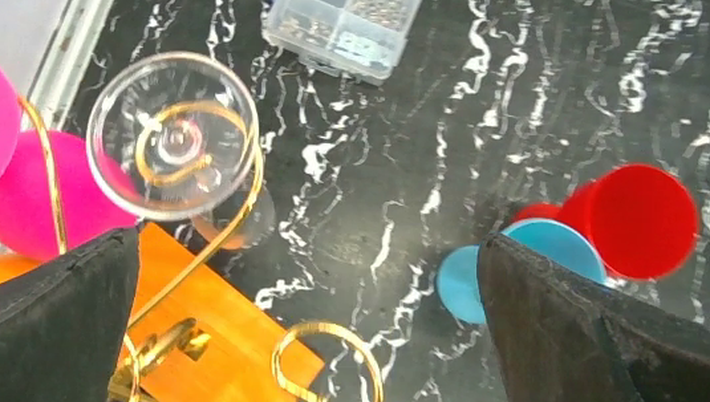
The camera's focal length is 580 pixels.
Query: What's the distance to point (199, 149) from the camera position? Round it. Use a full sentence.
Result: The camera is separated from point (199, 149) by 23 cm.
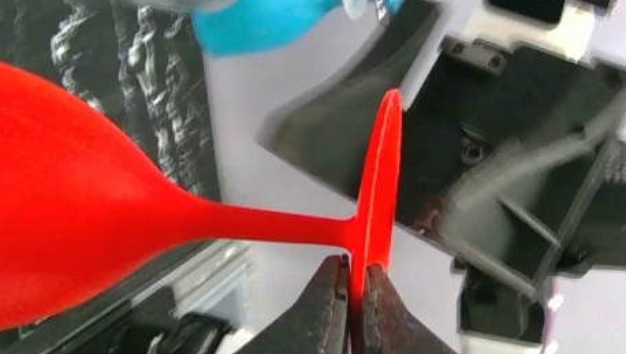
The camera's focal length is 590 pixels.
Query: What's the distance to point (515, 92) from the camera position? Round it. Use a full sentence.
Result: The camera is separated from point (515, 92) by 26 cm.
